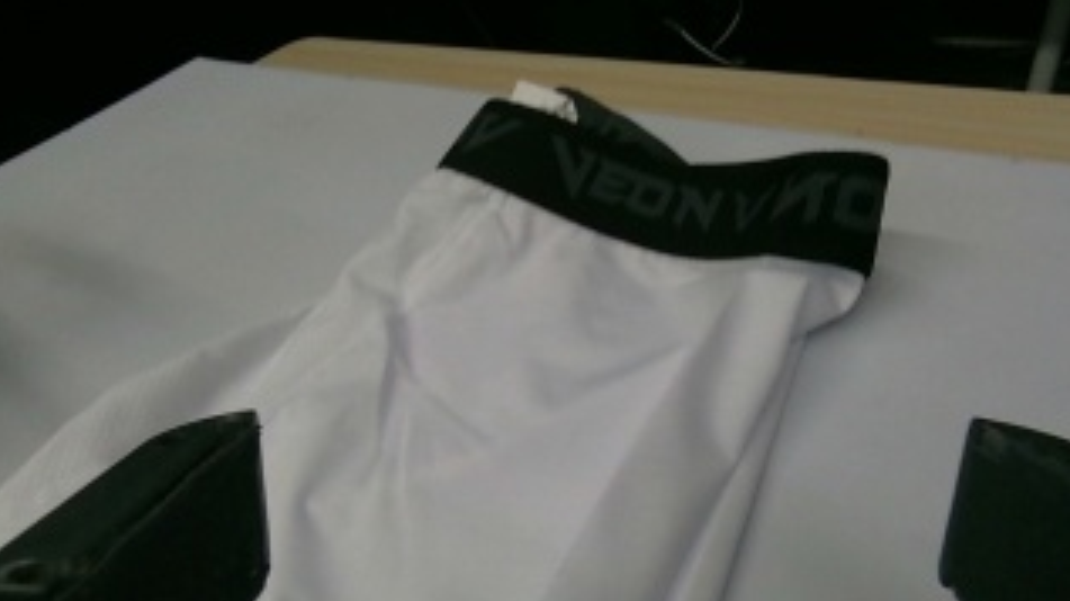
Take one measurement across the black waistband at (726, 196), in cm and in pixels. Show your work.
Real size ≈ 15.7 cm
Edges: (448, 154), (878, 220)
Size in the image = sqrt((878 - 448)^2 + (220 - 154)^2) = 435 px
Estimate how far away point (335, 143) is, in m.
0.419
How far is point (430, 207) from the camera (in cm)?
27.6
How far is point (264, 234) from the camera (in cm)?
35.6
